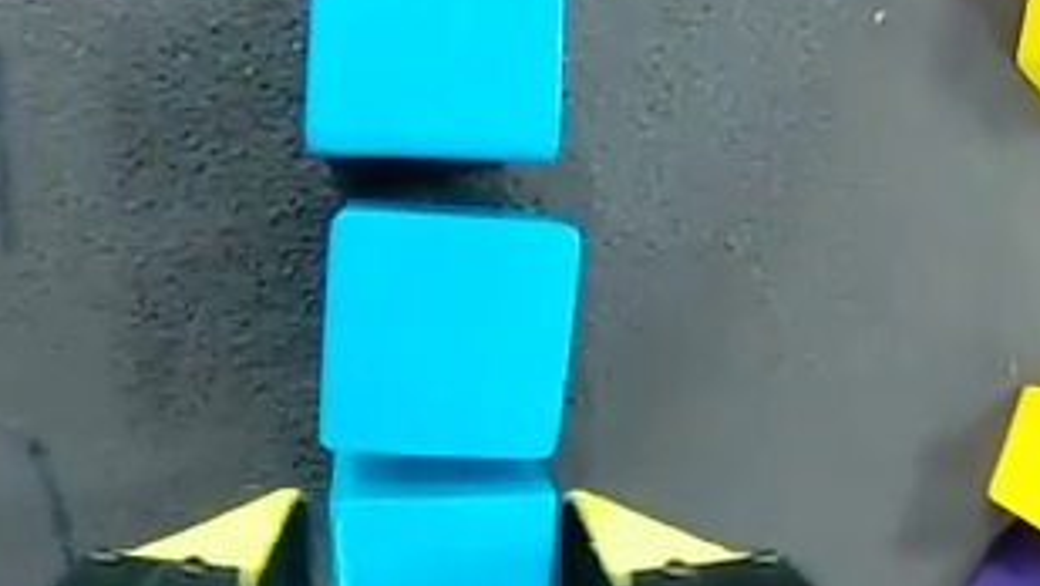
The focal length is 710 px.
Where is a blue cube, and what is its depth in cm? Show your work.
Location: (435, 8)
Opposite edges: (312, 33), (561, 40)
Size in pixels = √((561 - 312)² + (40 - 33)²) = 249 px
Physical size ≈ 3.0 cm
Distance from the camera = focal length · physical size / size in pixels = 710 · 3.0 / 249 = 8.6 cm
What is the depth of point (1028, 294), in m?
0.12
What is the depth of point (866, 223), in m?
0.12
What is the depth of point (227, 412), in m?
0.11
